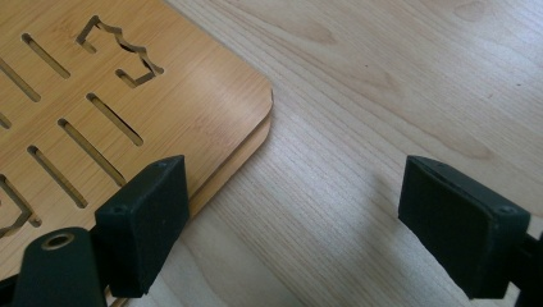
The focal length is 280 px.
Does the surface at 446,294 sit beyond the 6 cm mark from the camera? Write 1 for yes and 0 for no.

1

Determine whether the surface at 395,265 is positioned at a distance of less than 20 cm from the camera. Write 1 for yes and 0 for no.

1

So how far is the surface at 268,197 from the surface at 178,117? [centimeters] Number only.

5.0

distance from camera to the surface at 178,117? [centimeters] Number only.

11.5

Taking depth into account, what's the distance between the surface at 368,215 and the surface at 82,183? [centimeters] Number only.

11.2

